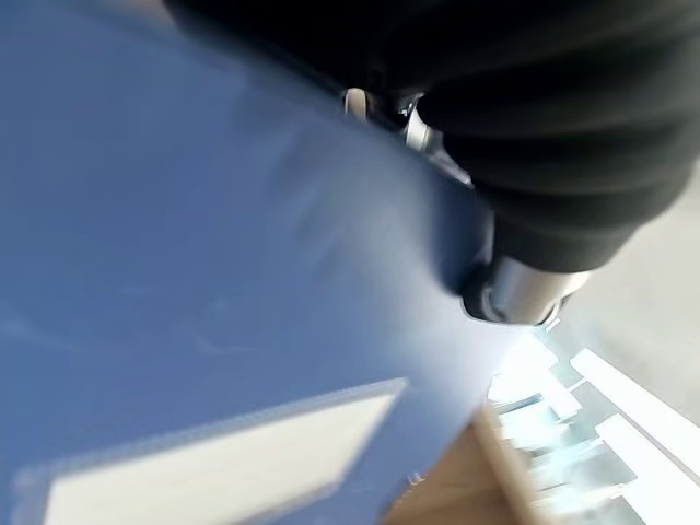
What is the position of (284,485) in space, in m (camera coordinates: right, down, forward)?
(-0.022, 0.063, 0.106)

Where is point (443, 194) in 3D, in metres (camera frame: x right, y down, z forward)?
(0.018, -0.018, 0.071)

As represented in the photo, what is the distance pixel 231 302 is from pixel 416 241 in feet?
0.130

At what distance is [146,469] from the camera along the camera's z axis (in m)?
0.072

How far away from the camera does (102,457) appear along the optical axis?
2.51 inches

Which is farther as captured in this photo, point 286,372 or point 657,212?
point 286,372

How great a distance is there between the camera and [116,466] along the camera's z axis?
6.7 centimetres

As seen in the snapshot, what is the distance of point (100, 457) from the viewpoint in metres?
0.063

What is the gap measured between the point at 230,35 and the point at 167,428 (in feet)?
0.224

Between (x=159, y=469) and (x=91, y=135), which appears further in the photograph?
(x=159, y=469)

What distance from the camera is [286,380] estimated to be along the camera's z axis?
7.7 centimetres

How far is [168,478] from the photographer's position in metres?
0.077

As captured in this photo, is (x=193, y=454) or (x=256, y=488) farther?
(x=256, y=488)

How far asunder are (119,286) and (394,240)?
0.048m

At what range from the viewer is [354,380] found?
0.091 meters

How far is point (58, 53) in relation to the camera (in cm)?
3.6

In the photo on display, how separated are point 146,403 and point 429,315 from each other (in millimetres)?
73

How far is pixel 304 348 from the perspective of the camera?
0.245 ft

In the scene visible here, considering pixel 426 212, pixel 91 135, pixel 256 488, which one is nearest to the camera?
pixel 91 135

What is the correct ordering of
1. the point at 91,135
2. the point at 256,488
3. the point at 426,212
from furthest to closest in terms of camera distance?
the point at 256,488 → the point at 426,212 → the point at 91,135

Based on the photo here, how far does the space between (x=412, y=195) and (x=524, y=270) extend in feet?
0.091

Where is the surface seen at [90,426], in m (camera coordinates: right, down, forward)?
(-0.046, 0.025, 0.060)

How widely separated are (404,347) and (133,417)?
0.207 ft
